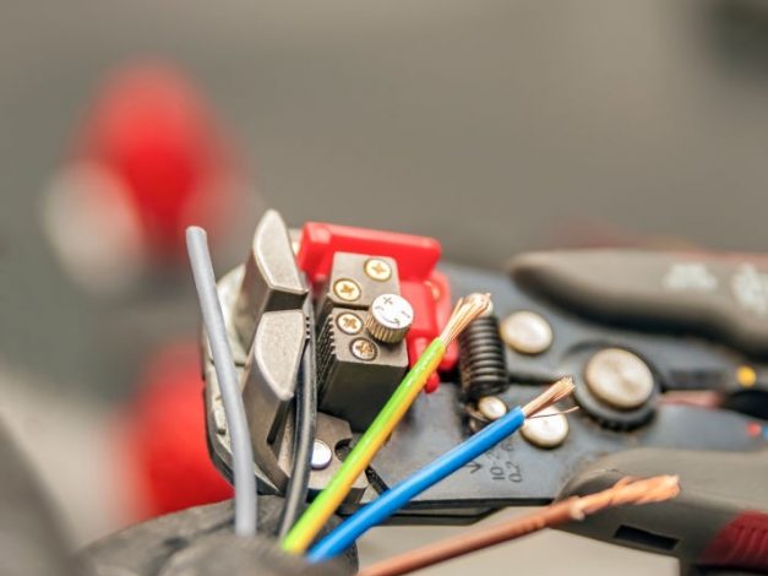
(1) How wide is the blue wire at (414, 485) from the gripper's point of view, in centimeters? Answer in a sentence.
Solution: Measured across, the blue wire at (414, 485) comes to 0.3 centimetres.
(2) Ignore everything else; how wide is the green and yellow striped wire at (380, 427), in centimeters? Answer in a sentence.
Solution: Measured across, the green and yellow striped wire at (380, 427) comes to 0.4 centimetres.
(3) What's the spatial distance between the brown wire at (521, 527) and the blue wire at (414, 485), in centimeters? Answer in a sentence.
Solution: Measured point to point, the brown wire at (521, 527) and the blue wire at (414, 485) are 2.0 centimetres apart.
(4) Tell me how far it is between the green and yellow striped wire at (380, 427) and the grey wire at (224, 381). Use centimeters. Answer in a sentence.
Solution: distance from the green and yellow striped wire at (380, 427) to the grey wire at (224, 381) is roughly 2.7 centimetres
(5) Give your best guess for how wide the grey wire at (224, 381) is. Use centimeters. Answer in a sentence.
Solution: A gripper closing on the grey wire at (224, 381) needs an opening of about 0.3 centimetres.
